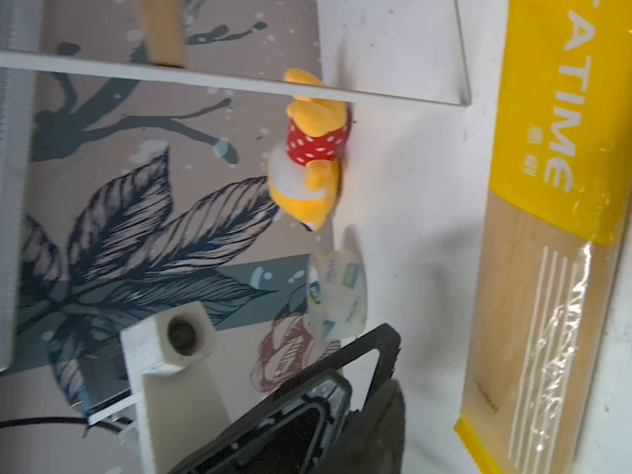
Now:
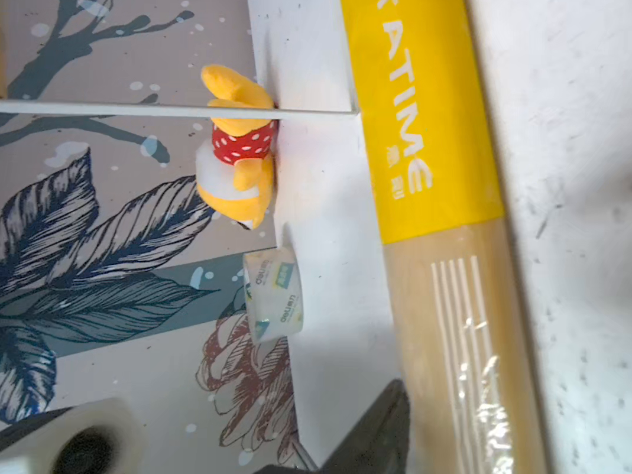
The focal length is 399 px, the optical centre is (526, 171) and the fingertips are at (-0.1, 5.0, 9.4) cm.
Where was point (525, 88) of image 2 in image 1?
out of view
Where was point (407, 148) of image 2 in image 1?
[558, 123]
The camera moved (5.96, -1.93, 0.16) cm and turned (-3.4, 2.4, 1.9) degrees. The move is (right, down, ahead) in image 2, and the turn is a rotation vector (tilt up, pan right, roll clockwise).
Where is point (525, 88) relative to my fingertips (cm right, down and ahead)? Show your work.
Match in image 1: out of view, so can't triangulate
Depth ≈ 13.6 cm
Right of the camera ≈ 0.0 cm
Down from the camera ≈ -2.6 cm
Offset = (right, down, depth) - fingertips = (0.0, -2.6, 13.6) - (-0.1, 5.0, 9.4) = (0.1, -7.6, 4.2) cm
Between the fingers? no
